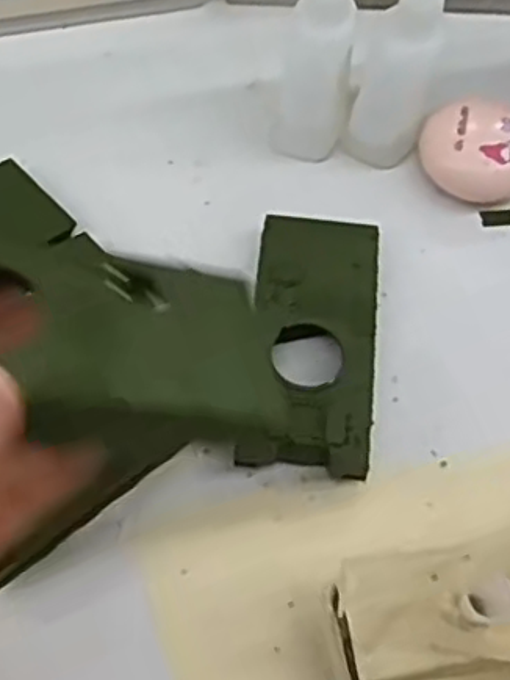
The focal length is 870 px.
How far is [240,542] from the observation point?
0.990ft

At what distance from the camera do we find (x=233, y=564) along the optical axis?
29.8 cm

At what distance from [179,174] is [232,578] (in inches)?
6.84

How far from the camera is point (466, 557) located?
10.68 inches

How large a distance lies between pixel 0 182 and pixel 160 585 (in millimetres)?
175

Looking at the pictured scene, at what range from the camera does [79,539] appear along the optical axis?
30.8 cm

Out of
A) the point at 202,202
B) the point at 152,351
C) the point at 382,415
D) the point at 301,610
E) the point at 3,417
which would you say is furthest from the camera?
the point at 202,202

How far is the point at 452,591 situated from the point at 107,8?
302mm

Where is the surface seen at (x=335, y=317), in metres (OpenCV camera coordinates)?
(0.029, -0.008, 0.324)

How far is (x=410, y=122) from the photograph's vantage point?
14.38 inches

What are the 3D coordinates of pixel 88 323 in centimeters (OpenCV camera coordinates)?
(-3.6, -0.4, 18.7)

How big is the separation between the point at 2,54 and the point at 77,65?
0.119 feet

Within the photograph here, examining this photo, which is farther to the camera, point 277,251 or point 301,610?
point 277,251

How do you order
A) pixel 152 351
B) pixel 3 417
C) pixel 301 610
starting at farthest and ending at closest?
pixel 301 610 → pixel 152 351 → pixel 3 417

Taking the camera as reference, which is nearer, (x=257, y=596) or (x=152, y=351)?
(x=152, y=351)

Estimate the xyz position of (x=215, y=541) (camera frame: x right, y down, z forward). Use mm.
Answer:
(-14, 70, 302)

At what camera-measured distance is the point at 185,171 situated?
376 mm

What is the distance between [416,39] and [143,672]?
24.4 cm

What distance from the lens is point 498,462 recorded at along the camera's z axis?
1.042 ft

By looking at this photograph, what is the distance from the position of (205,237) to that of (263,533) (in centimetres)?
12.2

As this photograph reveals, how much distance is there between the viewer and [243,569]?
29.7 centimetres

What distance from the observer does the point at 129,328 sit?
0.187m

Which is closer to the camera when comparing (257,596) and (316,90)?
(257,596)
